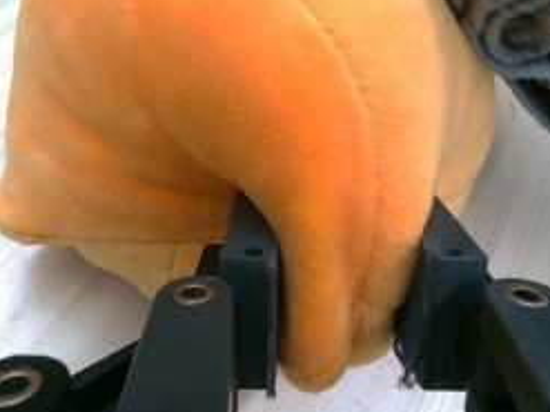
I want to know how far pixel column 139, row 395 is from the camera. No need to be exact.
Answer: 5 cm
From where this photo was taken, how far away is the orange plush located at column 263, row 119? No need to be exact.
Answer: 7 cm
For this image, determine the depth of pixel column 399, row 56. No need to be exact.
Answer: 7 cm
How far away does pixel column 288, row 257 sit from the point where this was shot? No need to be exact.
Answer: 8 cm
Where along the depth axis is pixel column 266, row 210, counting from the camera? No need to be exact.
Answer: 8 cm
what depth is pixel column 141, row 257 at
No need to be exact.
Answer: 11 cm
